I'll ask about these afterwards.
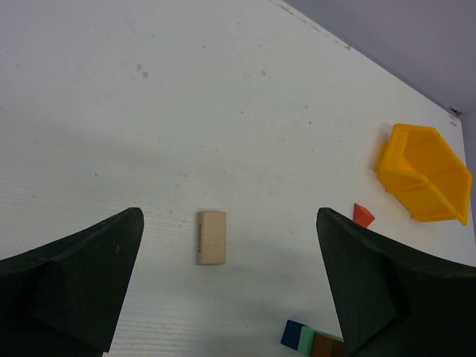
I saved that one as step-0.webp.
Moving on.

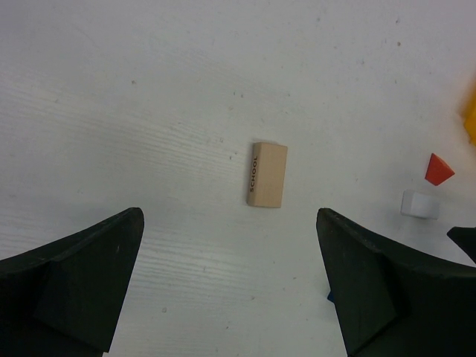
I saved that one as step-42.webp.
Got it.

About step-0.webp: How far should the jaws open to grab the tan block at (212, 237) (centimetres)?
About 3.2 centimeters.
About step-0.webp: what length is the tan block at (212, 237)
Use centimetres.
About 5.9 centimeters.
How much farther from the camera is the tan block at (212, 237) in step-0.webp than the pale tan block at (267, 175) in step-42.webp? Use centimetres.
6.0 centimeters.
